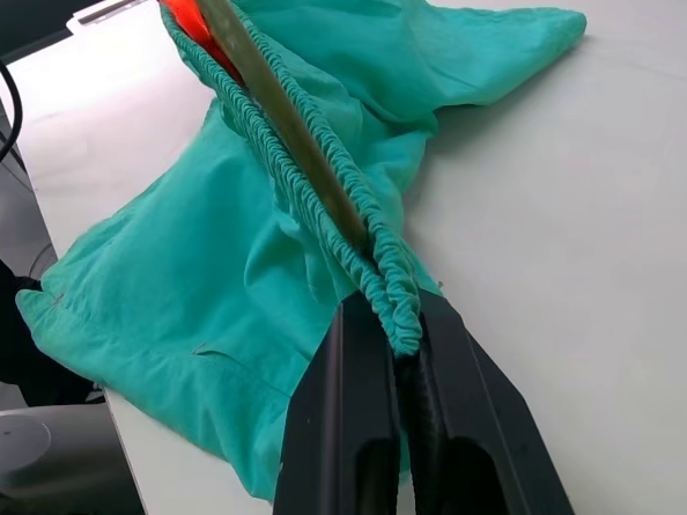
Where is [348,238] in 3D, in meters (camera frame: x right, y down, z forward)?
(0.001, -0.003, 0.087)

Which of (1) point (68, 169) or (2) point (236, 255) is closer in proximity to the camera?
(2) point (236, 255)

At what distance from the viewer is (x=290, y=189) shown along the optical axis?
0.097 m

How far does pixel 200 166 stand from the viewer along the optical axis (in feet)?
0.761

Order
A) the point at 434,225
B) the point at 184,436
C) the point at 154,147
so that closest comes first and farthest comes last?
the point at 184,436 < the point at 434,225 < the point at 154,147

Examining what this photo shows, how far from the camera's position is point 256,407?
0.169 m

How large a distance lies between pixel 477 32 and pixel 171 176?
0.230m

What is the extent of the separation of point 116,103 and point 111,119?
0.090 feet

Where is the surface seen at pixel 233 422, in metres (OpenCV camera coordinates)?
(-0.041, 0.061, 0.168)

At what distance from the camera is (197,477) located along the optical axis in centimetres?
18.1

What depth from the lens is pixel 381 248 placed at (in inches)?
3.23

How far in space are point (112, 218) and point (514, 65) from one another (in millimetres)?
261

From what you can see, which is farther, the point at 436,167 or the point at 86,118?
the point at 86,118

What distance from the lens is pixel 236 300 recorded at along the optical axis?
204mm

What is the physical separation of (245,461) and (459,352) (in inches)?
4.87

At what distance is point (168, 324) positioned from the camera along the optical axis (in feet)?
0.670

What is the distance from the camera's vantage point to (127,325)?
20.9cm

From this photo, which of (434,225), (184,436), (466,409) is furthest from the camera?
(434,225)

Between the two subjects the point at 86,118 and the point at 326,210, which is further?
the point at 86,118

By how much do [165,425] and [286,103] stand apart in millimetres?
147

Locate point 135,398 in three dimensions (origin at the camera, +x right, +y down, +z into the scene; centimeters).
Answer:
(-8.8, 6.0, 19.0)

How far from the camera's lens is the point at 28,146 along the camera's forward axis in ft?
1.371

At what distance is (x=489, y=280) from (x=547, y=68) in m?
0.179
